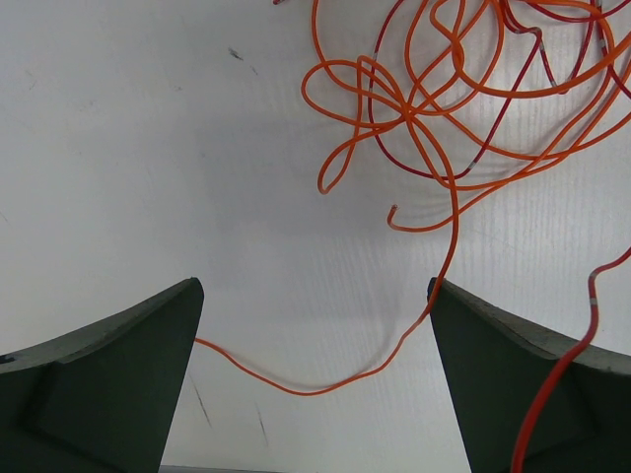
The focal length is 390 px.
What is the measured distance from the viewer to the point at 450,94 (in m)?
0.161

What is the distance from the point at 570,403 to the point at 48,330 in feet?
1.023

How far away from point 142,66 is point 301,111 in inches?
3.16

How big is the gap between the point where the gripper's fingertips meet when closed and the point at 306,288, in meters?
0.063

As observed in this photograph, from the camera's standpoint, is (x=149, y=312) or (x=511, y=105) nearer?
(x=149, y=312)

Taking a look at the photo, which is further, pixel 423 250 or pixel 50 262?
pixel 50 262

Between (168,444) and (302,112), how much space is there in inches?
10.42

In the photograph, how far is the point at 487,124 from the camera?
16.2 centimetres

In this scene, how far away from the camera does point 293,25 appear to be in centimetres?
16.2

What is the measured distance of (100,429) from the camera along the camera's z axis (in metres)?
0.082

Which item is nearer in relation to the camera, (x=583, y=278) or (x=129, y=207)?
(x=583, y=278)

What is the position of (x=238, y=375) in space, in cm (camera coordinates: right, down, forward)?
(-5.1, 8.6, 24.9)

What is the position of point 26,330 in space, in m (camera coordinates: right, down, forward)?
(-0.210, 0.063, 0.275)

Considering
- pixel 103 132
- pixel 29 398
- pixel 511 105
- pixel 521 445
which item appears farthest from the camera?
pixel 103 132

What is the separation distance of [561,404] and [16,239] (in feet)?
0.965

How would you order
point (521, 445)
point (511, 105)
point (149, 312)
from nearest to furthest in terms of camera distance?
point (521, 445), point (149, 312), point (511, 105)

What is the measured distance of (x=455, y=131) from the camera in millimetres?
166

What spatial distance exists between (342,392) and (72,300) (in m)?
0.186

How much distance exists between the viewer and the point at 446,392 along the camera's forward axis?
0.220 m

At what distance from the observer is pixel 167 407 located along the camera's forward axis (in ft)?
0.381

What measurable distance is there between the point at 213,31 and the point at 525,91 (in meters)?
0.135

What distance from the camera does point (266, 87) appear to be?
6.88 inches

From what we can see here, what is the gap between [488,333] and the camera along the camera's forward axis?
0.098 m

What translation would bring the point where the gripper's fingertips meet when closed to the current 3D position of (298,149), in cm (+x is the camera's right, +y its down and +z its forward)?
(-0.8, -6.1, 3.4)

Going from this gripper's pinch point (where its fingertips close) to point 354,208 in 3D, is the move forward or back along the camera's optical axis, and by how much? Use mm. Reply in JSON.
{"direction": "forward", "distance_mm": 39}

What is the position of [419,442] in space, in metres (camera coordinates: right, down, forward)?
(0.063, 0.125, 0.239)

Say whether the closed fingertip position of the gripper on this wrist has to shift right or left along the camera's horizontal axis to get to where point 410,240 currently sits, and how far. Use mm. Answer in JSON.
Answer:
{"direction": "right", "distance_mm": 47}
